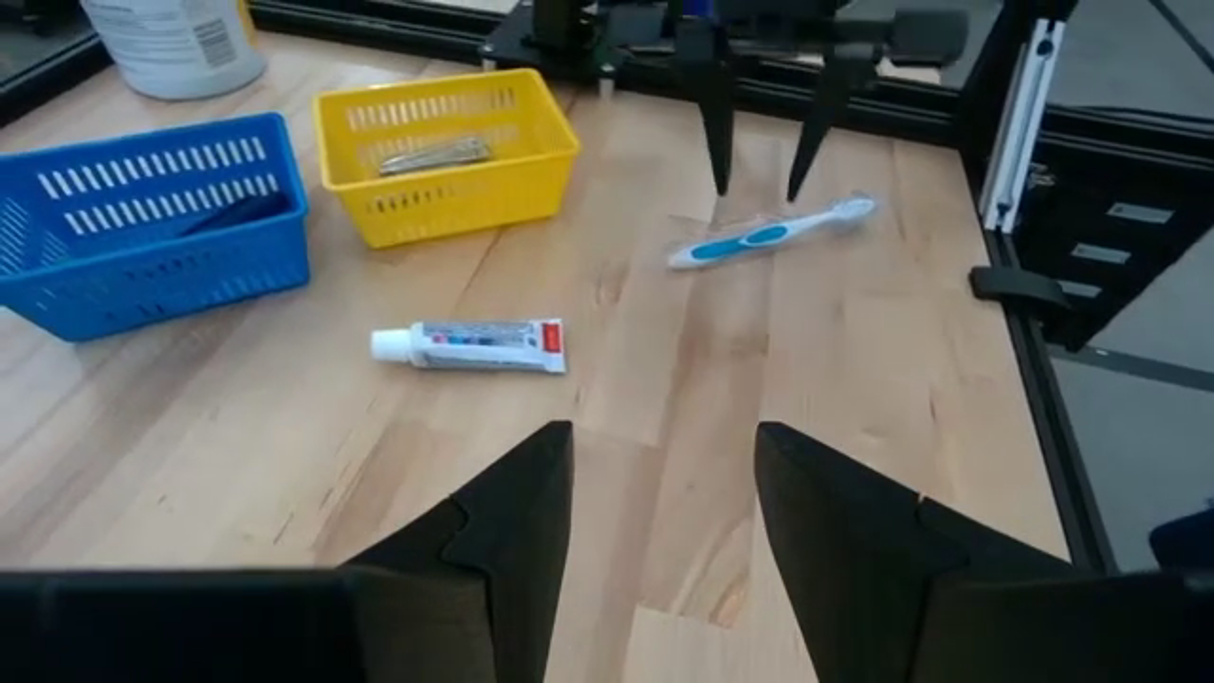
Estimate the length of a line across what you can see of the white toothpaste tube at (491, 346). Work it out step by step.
Physical size ≈ 10.1 cm
Opposite edges: (370, 346), (562, 346)
Size in the image = 562 - 370 = 192 px
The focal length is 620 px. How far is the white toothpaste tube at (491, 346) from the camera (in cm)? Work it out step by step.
Distance = focal length · physical size / size in the image = 620 · 10.1 / 192 = 32.6 cm
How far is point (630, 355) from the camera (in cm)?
34.9
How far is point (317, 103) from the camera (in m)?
0.393
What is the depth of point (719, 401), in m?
0.332
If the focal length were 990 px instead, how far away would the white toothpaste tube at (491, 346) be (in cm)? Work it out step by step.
Distance = focal length · physical size / size in the image = 990 · 10.1 / 192 = 52.1 cm
